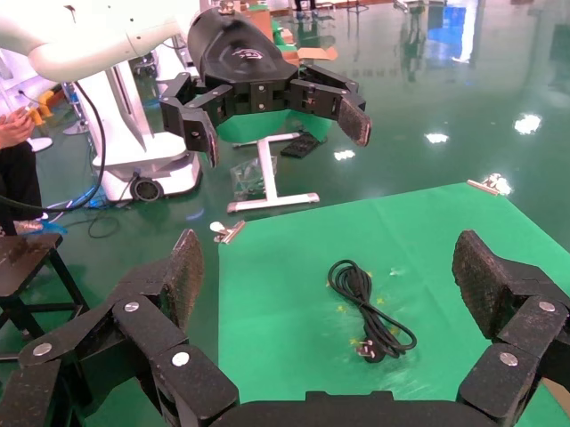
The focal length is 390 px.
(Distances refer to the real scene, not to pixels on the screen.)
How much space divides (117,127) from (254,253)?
5.808 feet

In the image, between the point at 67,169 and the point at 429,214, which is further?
the point at 67,169

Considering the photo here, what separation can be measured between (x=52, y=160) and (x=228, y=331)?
314.7 cm

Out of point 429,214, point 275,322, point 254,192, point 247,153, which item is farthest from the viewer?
point 247,153

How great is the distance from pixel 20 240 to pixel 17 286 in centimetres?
26.1

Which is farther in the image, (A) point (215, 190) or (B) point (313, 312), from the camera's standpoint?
(A) point (215, 190)

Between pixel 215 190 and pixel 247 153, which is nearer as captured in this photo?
pixel 215 190

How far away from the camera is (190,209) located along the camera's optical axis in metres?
2.36

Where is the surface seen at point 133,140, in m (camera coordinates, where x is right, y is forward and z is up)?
(-0.863, 2.250, 0.418)

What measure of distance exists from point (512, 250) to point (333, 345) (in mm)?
376

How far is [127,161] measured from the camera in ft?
7.51

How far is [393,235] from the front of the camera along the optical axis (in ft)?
2.40

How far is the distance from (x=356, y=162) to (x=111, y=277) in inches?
62.84

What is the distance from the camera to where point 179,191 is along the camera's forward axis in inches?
96.81

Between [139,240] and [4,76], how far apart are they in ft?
8.88

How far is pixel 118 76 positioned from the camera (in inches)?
83.08

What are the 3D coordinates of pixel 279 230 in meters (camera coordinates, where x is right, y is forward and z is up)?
(-0.011, 0.779, -0.035)

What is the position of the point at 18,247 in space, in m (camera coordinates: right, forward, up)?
(-0.875, 1.301, -0.113)

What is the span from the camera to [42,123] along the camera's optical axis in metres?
3.91

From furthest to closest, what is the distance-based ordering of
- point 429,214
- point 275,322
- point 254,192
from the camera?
1. point 254,192
2. point 429,214
3. point 275,322

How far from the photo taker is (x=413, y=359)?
0.51 metres

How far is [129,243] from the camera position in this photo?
2118 mm

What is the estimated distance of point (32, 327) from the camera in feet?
4.51
